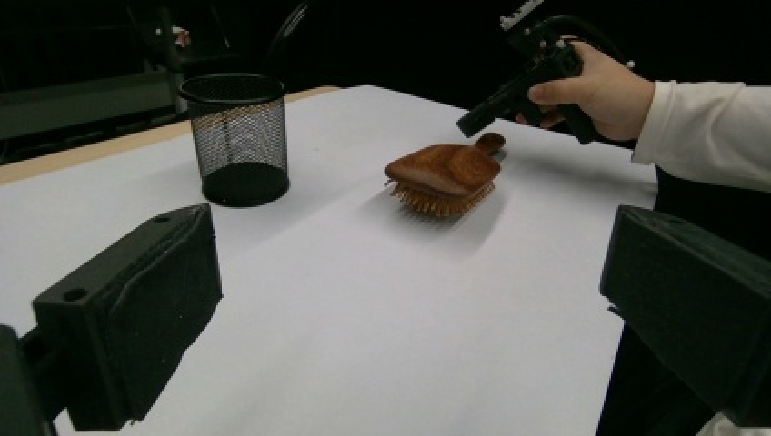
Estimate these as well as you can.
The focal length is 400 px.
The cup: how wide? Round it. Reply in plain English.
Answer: Probably around 7 centimetres.
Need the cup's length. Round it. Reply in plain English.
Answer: 13 centimetres end to end.
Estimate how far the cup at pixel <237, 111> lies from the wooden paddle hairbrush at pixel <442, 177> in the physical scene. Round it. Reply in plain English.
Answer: It's about 17 centimetres.
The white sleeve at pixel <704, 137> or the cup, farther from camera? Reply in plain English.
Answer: The white sleeve is more distant.
